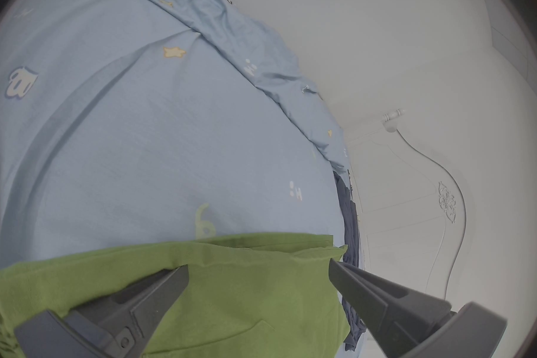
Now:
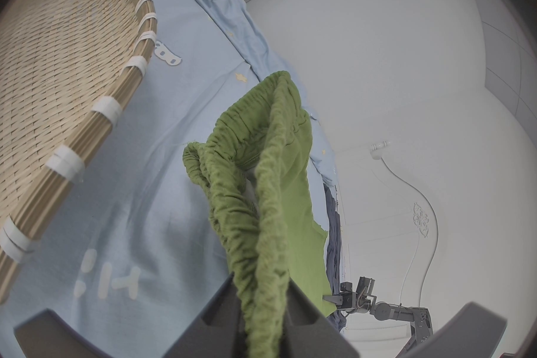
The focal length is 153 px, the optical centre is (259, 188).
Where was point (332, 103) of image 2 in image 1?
[332, 71]
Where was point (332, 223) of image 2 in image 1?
[348, 220]
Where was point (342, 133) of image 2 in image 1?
[348, 104]
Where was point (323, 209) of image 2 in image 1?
[336, 208]
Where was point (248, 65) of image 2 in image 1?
[197, 34]
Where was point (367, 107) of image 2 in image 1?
[373, 72]
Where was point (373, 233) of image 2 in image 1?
[395, 221]
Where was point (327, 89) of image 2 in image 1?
[323, 56]
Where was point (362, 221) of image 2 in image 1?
[381, 207]
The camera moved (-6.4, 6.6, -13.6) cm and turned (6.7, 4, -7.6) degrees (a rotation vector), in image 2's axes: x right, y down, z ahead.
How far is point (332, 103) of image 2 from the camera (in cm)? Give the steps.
Same point in image 1: (332, 71)
Lens distortion: too large to triangulate
Depth by eye ≈ 135.6 cm
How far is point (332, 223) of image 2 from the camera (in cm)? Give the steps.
Same point in image 1: (348, 220)
Lens distortion: too large to triangulate
Depth by eye ≈ 69.6 cm
